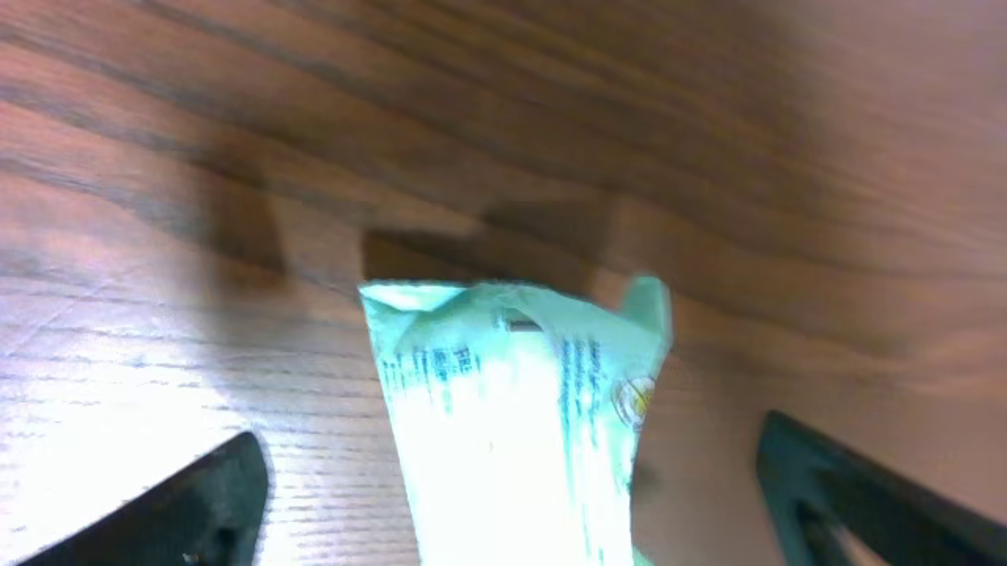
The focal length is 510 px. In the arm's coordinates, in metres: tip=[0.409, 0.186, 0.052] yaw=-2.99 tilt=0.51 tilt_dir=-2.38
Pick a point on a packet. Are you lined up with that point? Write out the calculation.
Packet: at (520, 370)
Going straight down, the gripper lands at: (441, 404)
Offset right in the image ≈ 0.016 m
Offset up in the image ≈ 0.009 m
Image right, in the arm's axes = (cos(yaw), sin(yaw)) = (cos(-2.99), sin(-2.99)) = (-0.989, -0.151)
Image up, in the arm's axes = (-sin(yaw), cos(yaw)) = (0.151, -0.989)
Move = offset right · image right + offset up · image up = 0.016 · (-0.989, -0.151) + 0.009 · (0.151, -0.989) = (-0.014, -0.011) m
New position = tip + move = (0.409, 0.186) + (-0.014, -0.011) = (0.395, 0.175) m
Length of the move = √((-0.014)² + (-0.011)²) = 0.018 m
Lined up (within 0.02 m)? 0.018 < 0.02, so yes
